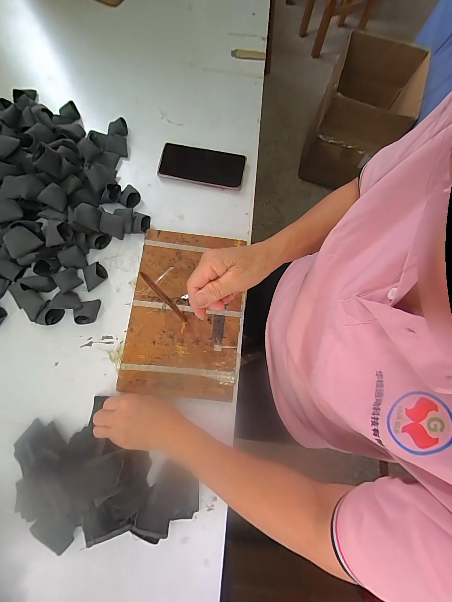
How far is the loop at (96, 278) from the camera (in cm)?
43.3
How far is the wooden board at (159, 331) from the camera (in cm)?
43.1
